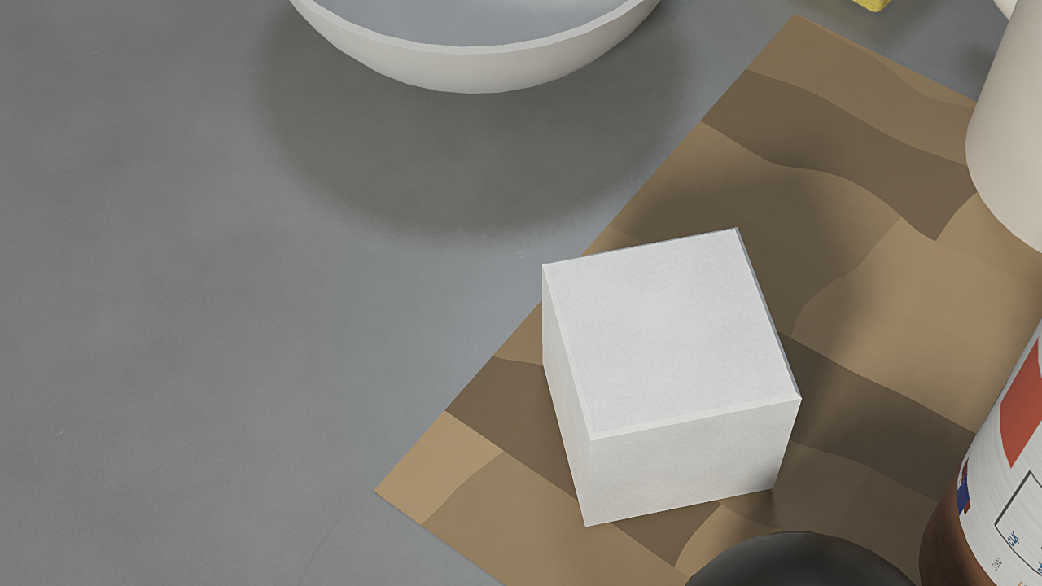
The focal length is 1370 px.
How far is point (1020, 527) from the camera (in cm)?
29.0
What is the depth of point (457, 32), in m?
0.458
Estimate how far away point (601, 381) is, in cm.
32.8
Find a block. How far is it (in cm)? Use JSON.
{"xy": [665, 375], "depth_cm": 32.9}
